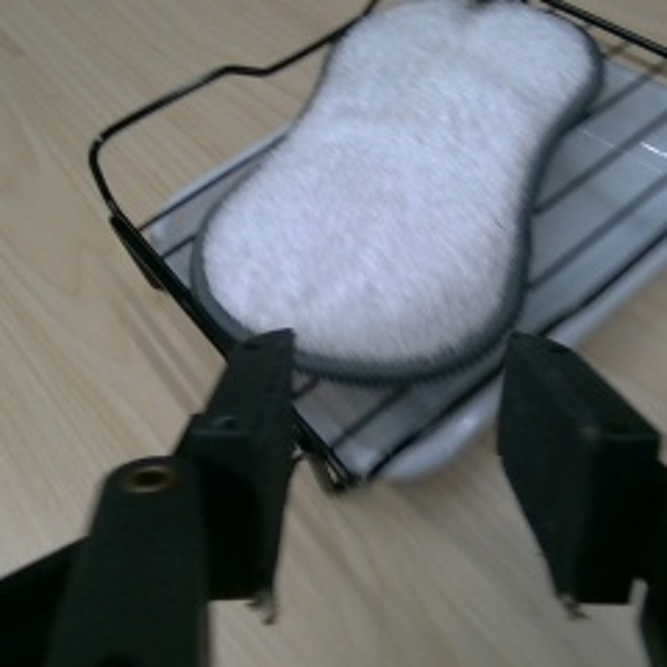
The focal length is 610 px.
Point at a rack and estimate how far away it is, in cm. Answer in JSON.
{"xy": [660, 159], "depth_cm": 21.2}
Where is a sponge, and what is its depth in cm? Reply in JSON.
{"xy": [365, 243], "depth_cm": 16.4}
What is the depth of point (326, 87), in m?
0.196
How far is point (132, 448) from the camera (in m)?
0.196
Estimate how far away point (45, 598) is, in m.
0.065
